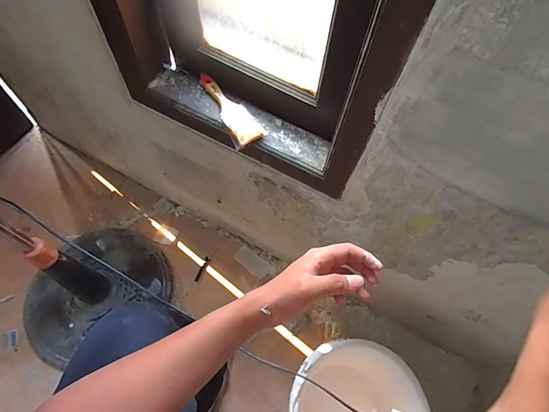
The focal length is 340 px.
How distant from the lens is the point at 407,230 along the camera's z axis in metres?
0.58

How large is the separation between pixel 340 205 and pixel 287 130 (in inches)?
6.82

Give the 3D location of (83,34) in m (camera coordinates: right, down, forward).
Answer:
(-0.402, -0.361, 0.704)

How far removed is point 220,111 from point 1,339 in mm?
851

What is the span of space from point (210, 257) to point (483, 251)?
73.2cm

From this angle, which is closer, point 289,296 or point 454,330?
point 289,296

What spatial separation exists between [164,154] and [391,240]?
0.57 metres

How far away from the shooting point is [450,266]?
23.81 inches

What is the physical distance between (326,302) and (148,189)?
0.68m

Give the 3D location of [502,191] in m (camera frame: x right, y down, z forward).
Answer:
(0.283, -0.018, 0.417)

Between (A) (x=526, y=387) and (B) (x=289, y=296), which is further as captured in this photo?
(B) (x=289, y=296)

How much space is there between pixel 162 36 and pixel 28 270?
0.82 meters

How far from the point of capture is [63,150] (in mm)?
1182

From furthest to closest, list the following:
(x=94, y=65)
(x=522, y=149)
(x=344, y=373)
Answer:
(x=344, y=373)
(x=94, y=65)
(x=522, y=149)

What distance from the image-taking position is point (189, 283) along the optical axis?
1.00 metres

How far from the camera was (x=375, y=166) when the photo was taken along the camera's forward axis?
0.50 metres

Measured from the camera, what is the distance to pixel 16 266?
39.70 inches

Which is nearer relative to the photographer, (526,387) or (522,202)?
(526,387)

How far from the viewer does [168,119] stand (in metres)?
0.72

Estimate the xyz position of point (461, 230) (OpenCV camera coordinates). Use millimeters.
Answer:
(287, 38, 515)

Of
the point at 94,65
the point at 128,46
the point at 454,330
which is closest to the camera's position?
the point at 128,46

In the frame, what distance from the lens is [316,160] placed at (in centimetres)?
60.3

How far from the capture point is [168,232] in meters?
1.05
